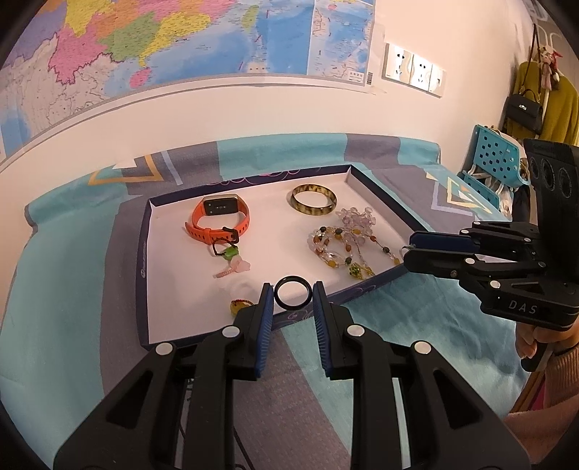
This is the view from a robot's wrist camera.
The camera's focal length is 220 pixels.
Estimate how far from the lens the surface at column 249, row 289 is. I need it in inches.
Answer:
7.6 in
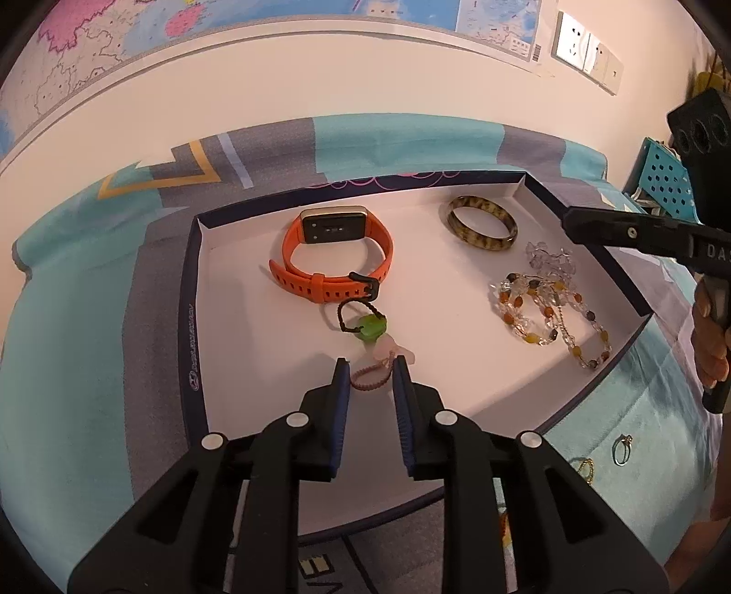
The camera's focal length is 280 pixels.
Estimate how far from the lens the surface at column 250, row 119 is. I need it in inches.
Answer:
8.7 in
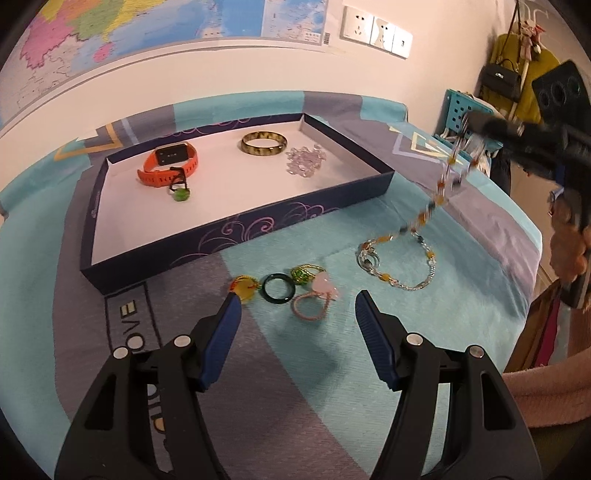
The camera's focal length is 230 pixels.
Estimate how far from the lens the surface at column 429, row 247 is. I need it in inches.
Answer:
7.7 in
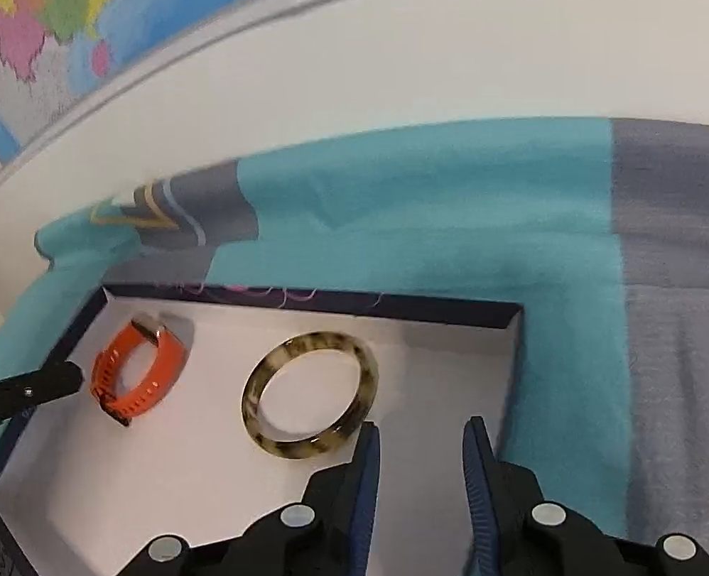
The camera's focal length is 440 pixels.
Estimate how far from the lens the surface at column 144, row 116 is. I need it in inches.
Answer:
13.1 in
